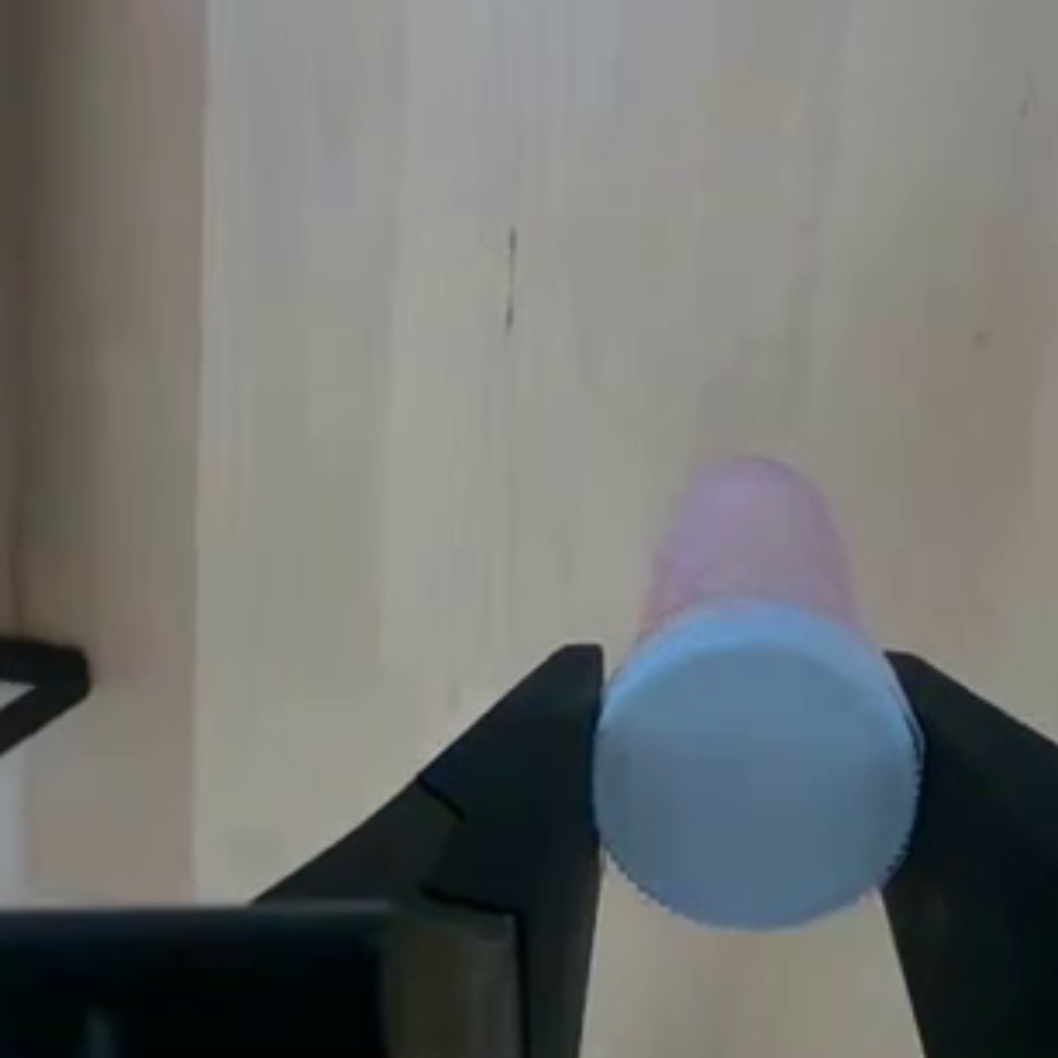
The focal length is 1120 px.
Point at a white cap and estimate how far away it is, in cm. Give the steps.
Location: (756, 753)
Endpoints: (756, 601), (756, 928)
Span in pixels = 928 - 601 = 327 px
Real span ~ 2.6 cm
Depth = focal length * real span / span in pixels = 1120 * 2.6 / 327 = 8.9 cm
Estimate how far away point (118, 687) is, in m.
0.287
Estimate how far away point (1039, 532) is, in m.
0.240
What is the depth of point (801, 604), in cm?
8.8
